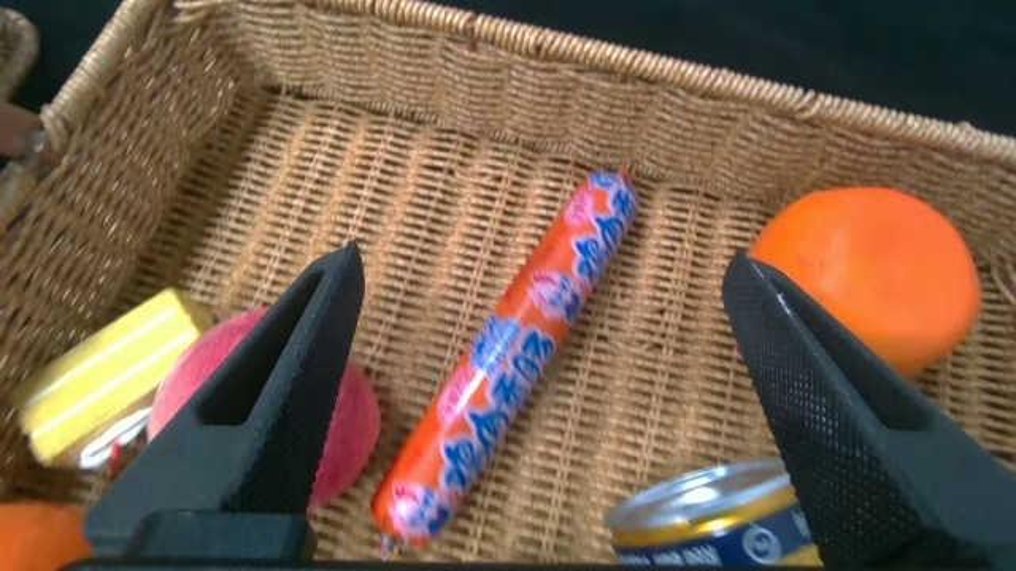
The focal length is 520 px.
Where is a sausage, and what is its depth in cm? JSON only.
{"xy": [516, 343], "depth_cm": 19.4}
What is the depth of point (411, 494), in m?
0.175
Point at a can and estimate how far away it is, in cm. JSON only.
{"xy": [716, 516], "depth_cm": 16.2}
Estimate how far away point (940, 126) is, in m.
0.189
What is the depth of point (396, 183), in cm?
24.5
